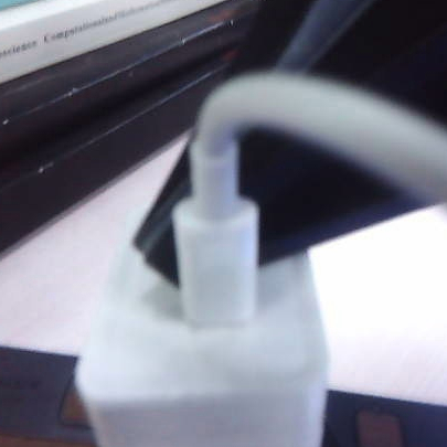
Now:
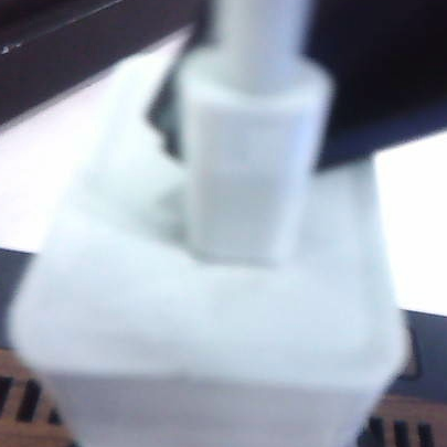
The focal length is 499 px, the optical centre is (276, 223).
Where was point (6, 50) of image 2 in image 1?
[41, 170]
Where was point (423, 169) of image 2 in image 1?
[392, 239]
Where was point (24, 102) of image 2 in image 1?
[51, 211]
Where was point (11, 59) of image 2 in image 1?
[43, 177]
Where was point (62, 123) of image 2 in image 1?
[83, 225]
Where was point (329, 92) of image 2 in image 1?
moved
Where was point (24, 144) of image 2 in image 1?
[53, 246]
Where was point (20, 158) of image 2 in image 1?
[50, 258]
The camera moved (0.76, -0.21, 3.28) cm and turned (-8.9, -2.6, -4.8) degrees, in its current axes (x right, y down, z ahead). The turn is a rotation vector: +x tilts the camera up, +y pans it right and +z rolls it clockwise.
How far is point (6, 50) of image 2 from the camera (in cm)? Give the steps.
In image 1: (41, 170)
Lens distortion: small
Corrected for the turn = (41, 170) rotated by (8.9, 2.6, 4.8) degrees = (70, 73)
Parallax in x = 70 - 6 = 64 px
Pixels from centre = 70 - 276 = -206 px
Depth = (focal length * move right - pixels from centre * move ahead) / parallax = (499 * 0.76 - (-206) * 3.28) / 64 = (379.24 - (-675.68)) / 64 = 1054.92 / 64 = 16.5 cm
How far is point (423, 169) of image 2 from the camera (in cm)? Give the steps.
In image 1: (392, 239)
Lens distortion: small
Corrected for the turn = (392, 239) rotated by (8.9, 2.6, 4.8) degrees = (418, 172)
Parallax in x = 418 - 423 = -5 px, too small to triangulate
Estimated depth: about 23.0 cm
